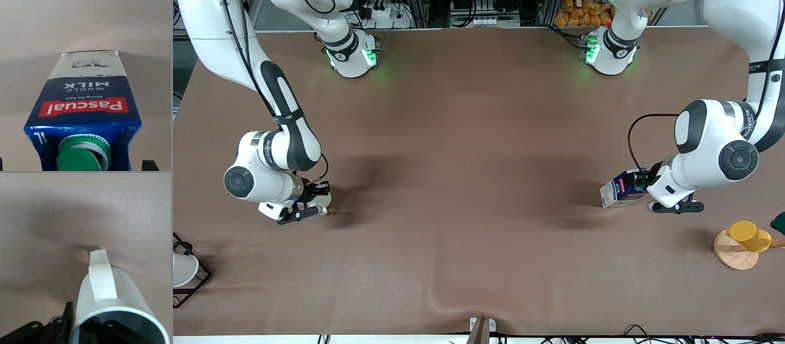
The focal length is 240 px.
- What distance is the carton at x=85, y=107 from the camera at?
- Approximately 15.3 centimetres.
- What distance is the spot at x=135, y=24 from the camera at?
- Approximately 30.0 centimetres.
- What distance is the spot at x=86, y=21 from the camera at?
- Approximately 30.0 centimetres.
